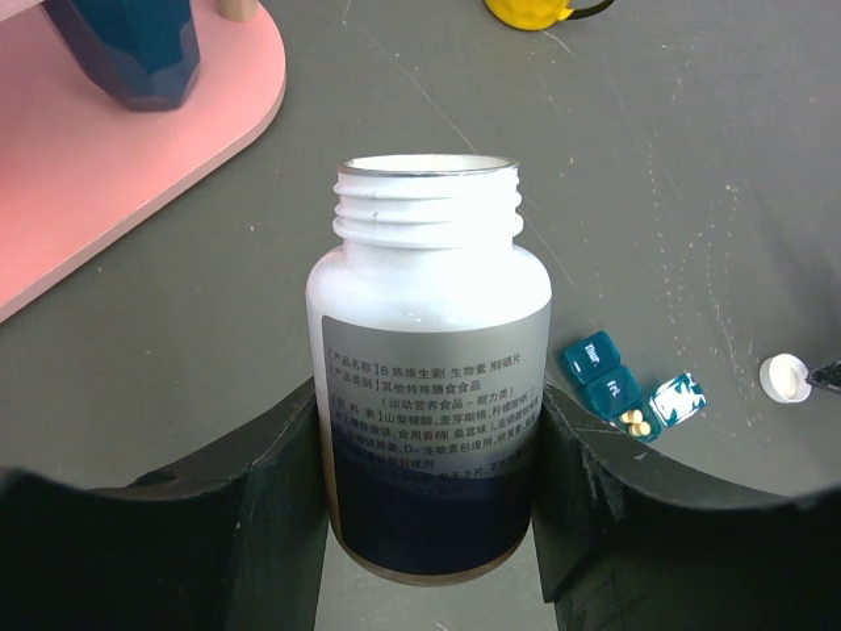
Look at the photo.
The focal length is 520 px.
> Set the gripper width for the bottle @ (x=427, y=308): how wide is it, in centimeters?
Approximately 4.8 cm.
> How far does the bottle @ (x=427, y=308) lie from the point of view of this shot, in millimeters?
It's 92 mm away.
